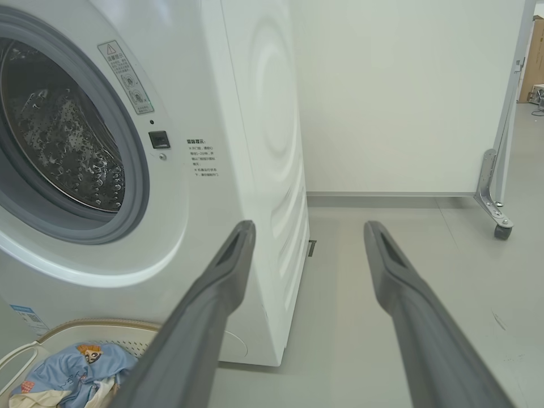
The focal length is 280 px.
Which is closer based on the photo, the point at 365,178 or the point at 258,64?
the point at 258,64

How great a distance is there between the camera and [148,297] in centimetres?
50.0

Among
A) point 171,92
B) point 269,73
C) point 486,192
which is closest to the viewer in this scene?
point 171,92

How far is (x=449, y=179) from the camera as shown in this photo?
971mm

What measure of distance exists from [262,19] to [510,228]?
35.78 inches

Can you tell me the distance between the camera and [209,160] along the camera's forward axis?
13.75 inches

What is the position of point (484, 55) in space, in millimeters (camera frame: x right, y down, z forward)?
(627, -442, 784)

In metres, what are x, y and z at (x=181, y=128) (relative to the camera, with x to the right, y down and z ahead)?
(-0.104, -0.086, 0.338)

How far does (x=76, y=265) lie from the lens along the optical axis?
53.0cm

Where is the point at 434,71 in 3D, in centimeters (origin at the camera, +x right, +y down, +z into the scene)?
(50.1, -40.9, 83.9)

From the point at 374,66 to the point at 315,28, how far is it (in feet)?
0.71

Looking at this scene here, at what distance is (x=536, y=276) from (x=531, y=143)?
146.2cm

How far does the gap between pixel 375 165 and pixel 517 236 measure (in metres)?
0.52

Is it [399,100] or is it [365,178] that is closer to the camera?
[399,100]

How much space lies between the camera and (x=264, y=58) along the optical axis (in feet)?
1.49

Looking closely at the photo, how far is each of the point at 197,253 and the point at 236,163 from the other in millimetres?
158

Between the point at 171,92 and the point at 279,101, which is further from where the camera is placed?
the point at 279,101

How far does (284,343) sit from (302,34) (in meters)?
0.88

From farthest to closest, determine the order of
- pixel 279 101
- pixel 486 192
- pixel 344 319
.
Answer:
pixel 486 192, pixel 344 319, pixel 279 101

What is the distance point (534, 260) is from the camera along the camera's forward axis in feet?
2.34

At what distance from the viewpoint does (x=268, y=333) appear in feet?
1.60

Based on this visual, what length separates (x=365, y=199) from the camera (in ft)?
4.10

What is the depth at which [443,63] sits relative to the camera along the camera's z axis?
0.82 m
